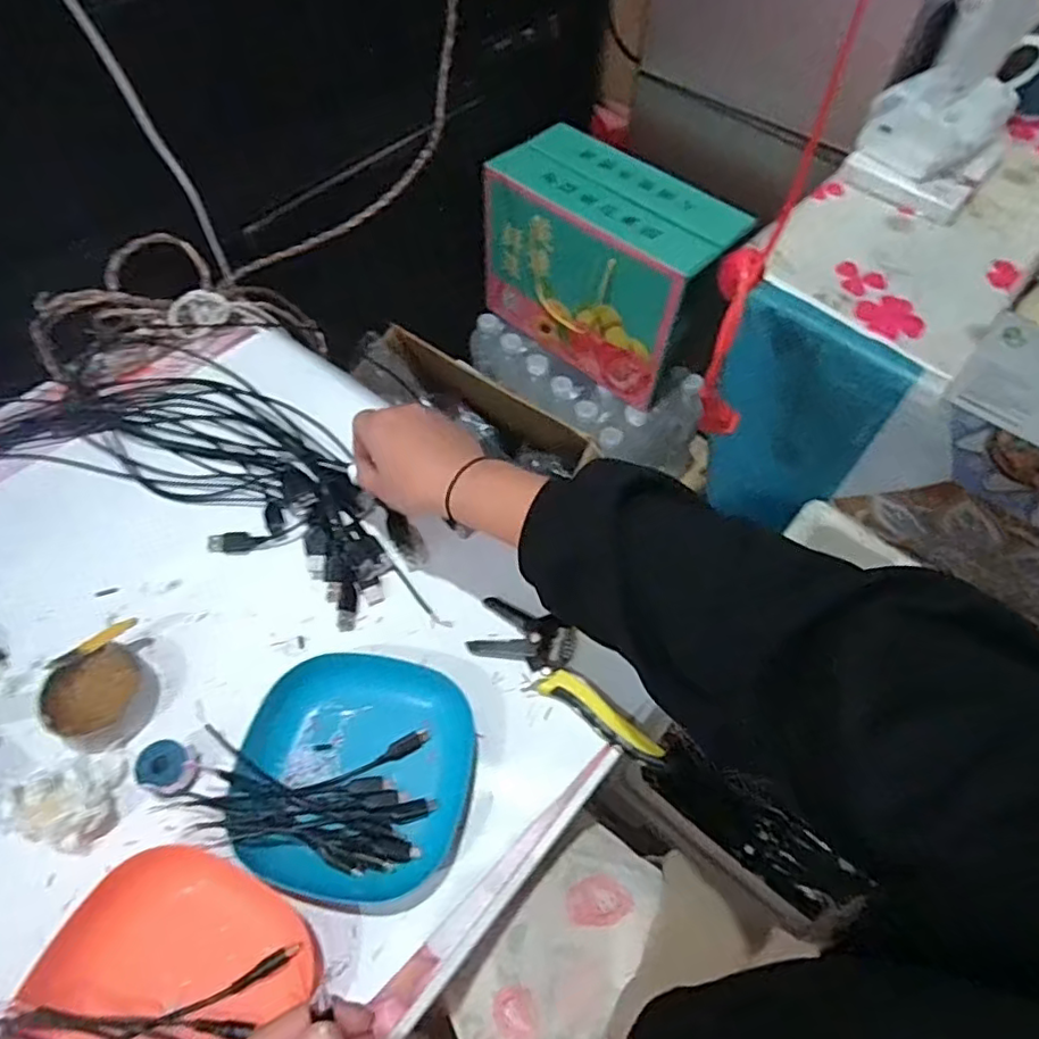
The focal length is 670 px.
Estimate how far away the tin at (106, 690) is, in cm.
44.9
